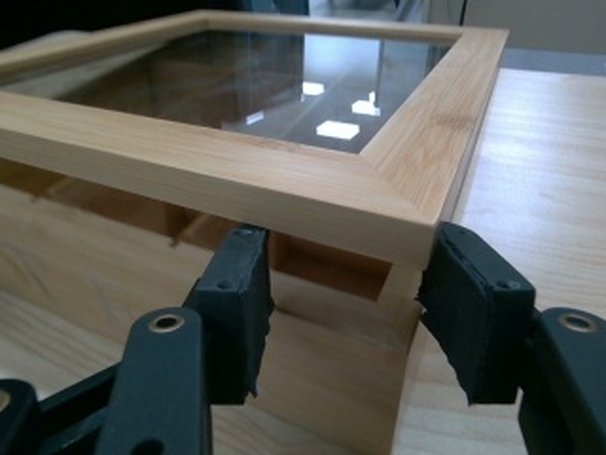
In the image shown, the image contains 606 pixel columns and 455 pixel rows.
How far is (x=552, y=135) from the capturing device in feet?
1.023

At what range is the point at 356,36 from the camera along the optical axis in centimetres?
28.5

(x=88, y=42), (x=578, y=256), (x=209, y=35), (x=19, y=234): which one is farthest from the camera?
(x=209, y=35)

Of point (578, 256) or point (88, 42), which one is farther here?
point (88, 42)

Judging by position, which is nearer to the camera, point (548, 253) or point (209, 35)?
point (548, 253)

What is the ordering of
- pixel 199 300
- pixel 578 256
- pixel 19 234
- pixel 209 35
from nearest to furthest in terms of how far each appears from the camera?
pixel 199 300 < pixel 19 234 < pixel 578 256 < pixel 209 35

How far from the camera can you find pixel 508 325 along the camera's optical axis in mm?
68

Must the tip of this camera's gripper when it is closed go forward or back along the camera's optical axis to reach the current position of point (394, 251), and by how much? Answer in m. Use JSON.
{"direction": "back", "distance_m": 0.035}

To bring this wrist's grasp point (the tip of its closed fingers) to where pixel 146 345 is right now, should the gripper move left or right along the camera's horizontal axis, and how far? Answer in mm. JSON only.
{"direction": "left", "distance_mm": 34}

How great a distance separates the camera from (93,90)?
22.0cm

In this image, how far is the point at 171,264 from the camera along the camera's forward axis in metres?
0.129

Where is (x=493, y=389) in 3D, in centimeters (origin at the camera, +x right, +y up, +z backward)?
(3.4, -2.9, -7.3)

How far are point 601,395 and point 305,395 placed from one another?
99 millimetres

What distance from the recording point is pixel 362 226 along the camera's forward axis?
0.076 m

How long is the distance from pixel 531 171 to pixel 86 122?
27.3 centimetres

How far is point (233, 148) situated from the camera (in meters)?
0.095

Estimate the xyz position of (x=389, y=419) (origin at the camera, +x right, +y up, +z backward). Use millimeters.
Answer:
(24, -54, -114)

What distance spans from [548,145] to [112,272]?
0.305 m

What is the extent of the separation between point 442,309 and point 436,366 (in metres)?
0.109

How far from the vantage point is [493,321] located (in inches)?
2.65

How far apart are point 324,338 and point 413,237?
0.038 m

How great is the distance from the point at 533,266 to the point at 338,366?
15.7 cm

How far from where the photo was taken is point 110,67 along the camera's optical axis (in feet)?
0.781

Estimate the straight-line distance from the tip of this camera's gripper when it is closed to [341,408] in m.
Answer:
0.053

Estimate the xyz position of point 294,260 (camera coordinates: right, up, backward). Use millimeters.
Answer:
(-4, -18, -219)

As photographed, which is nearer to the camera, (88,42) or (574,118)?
(88,42)

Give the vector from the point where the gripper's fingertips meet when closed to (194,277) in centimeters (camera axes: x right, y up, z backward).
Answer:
(-4.5, -0.9, -1.6)
